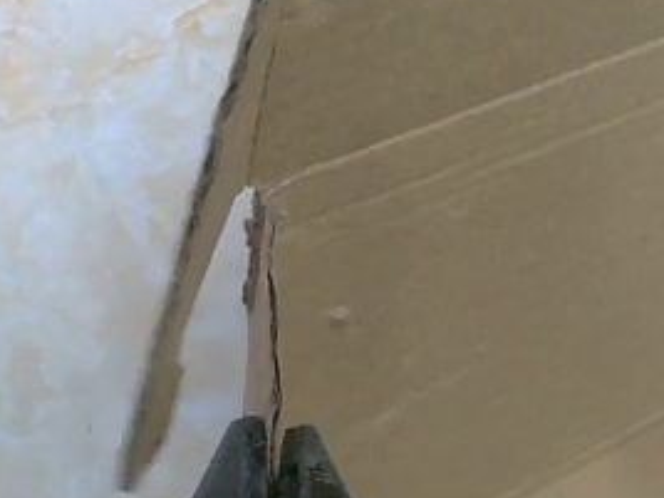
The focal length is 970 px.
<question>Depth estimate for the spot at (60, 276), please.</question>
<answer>0.393m</answer>
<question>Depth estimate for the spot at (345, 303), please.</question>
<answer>0.173m</answer>
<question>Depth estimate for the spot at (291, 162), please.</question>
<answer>0.138m</answer>
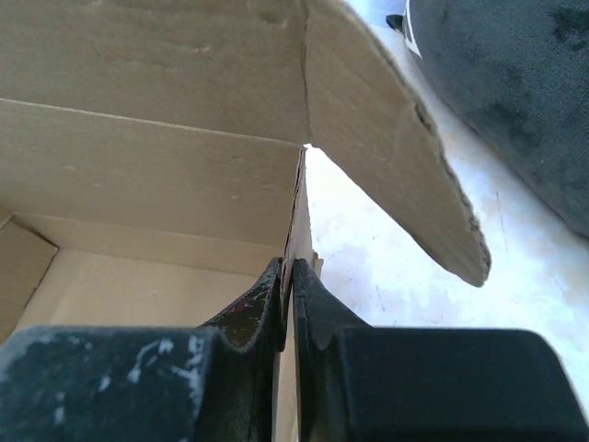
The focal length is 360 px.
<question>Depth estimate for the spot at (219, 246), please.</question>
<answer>0.272m</answer>
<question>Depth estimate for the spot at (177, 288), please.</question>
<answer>0.322m</answer>
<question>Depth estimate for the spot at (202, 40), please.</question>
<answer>0.109m</answer>
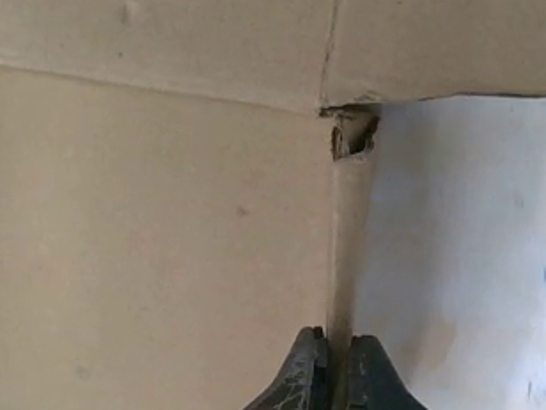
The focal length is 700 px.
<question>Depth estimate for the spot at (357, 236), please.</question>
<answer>0.185m</answer>
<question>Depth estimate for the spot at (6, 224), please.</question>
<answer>0.215m</answer>
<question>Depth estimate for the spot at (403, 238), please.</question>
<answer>0.186m</answer>
